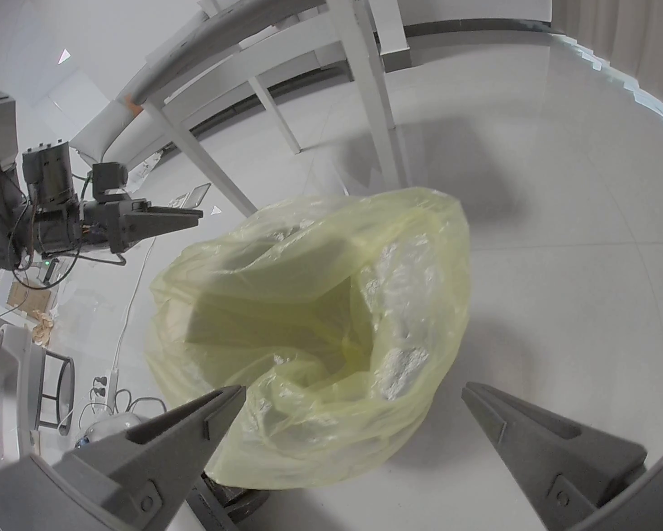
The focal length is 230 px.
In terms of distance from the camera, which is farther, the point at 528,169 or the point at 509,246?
the point at 528,169

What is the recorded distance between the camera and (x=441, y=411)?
29.2 cm

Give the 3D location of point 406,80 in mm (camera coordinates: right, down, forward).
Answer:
(301, -792, 810)

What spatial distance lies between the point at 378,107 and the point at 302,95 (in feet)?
3.57

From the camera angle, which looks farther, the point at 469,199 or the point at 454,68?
the point at 454,68

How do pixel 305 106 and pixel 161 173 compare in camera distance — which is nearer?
pixel 305 106

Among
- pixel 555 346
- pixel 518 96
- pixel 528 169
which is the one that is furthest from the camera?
pixel 518 96

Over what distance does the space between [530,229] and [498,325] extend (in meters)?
0.21

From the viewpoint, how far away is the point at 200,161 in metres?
0.40

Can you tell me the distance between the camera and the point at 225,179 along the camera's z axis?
46.2cm

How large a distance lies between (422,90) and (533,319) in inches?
34.36

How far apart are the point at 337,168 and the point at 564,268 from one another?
1.977 ft

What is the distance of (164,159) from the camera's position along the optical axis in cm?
167.1

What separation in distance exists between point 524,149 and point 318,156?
0.60 metres

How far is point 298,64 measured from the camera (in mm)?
909

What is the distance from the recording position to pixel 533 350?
0.27 meters

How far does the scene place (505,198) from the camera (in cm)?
40.4

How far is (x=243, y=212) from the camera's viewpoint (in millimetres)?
533

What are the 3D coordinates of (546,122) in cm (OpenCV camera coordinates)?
(61.6, -42.7, 45.0)

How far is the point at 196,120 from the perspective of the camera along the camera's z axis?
4.009 ft

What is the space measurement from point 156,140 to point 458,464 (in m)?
2.16

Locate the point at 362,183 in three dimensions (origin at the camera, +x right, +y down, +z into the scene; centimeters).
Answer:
(7.7, -20.9, 57.9)

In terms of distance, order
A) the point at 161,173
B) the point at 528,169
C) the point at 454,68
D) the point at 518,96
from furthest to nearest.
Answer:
the point at 161,173 > the point at 454,68 > the point at 518,96 > the point at 528,169
